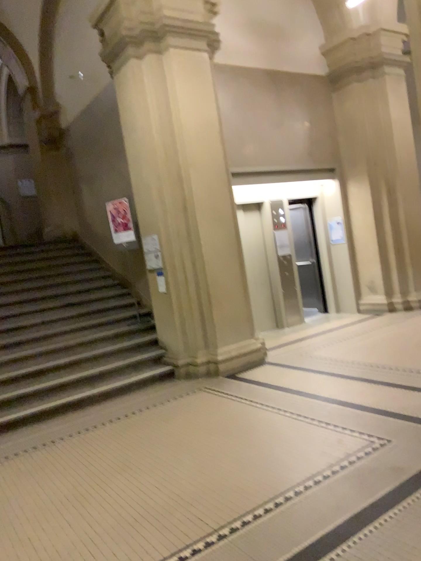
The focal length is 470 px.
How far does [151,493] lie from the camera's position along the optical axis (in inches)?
118

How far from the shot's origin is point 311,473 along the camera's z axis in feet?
9.62

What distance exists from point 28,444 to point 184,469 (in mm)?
1766

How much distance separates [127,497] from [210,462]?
627mm

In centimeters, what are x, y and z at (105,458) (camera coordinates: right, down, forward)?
(-82, 145, 368)

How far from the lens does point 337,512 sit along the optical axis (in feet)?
8.14

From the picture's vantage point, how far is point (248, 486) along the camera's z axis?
2893 mm

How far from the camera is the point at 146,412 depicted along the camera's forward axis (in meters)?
4.63

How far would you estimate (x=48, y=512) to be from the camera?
2963 mm

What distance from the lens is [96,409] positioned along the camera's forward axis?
489cm

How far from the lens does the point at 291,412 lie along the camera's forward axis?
407cm

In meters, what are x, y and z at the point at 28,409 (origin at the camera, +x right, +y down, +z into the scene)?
(-1.85, 1.39, 4.77)

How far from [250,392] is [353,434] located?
1.52m

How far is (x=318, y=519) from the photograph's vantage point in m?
2.45

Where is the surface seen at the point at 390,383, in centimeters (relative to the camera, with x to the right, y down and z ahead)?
(171, 104, 441)
